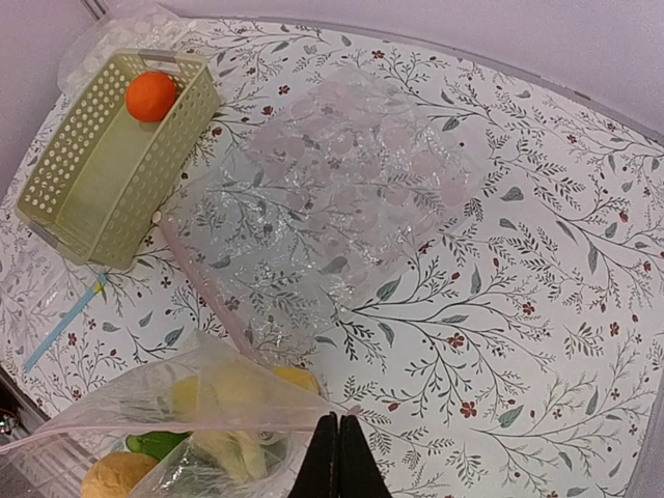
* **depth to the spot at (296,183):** 40.9 centimetres
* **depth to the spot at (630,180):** 37.0 centimetres
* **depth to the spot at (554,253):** 35.7 centimetres
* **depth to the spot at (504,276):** 35.6 centimetres
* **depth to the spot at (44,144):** 49.6 centimetres
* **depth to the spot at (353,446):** 7.4 centimetres
